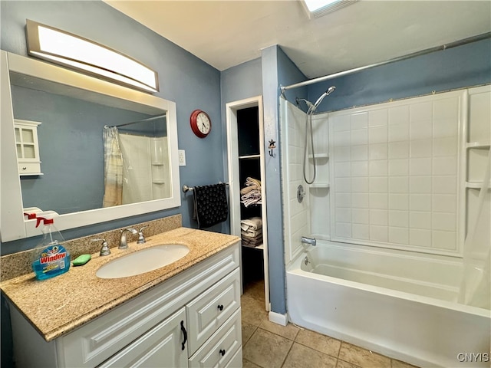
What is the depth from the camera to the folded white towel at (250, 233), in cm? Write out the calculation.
Opposite edges: (241, 233), (262, 233)
True size across the view ≈ 21.2 cm
Apparent size = 262 - 241 = 21 px
Focal length ≈ 200 px
Depth = focal length × true size / apparent size = 200 × 21.2 / 21 = 201.9 cm
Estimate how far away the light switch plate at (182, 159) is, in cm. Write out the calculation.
Opposite edges: (181, 149), (182, 166)
True size across the view ≈ 13.4 cm
Apparent size = √((182 - 181)² + (166 - 149)²) = 17 px
Depth = focal length × true size / apparent size = 200 × 13.4 / 17 = 157.6 cm
